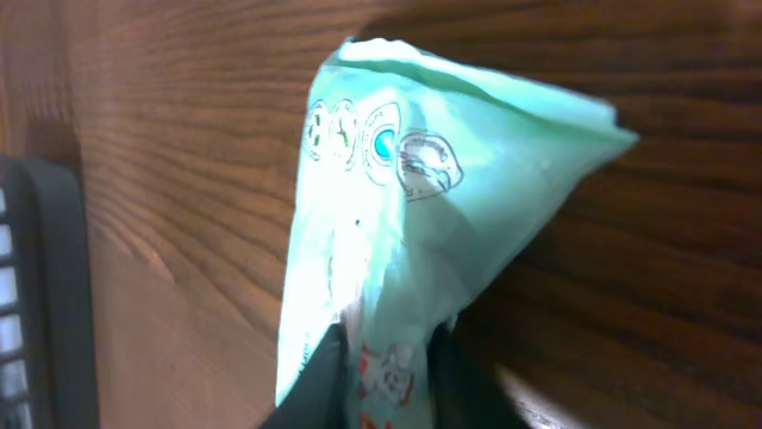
[request] Align with the teal packet: left or right? Tell me briefly.
[reply] Going by the photo, right.
[request] how far up or down should you move the gripper, in its own frame, to line up on the teal packet? Tell me briefly.
[reply] Approximately 5.3 centimetres up.
